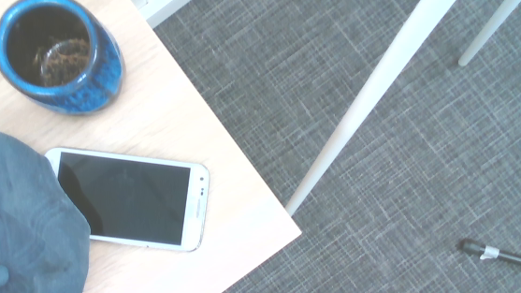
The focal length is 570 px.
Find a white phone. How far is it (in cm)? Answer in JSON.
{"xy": [133, 197], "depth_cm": 42.8}
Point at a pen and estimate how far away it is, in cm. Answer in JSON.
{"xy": [488, 253], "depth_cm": 110.7}
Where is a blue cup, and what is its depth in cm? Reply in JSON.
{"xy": [58, 51], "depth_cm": 40.4}
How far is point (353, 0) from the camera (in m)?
1.157
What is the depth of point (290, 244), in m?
1.127
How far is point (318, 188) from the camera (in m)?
1.133
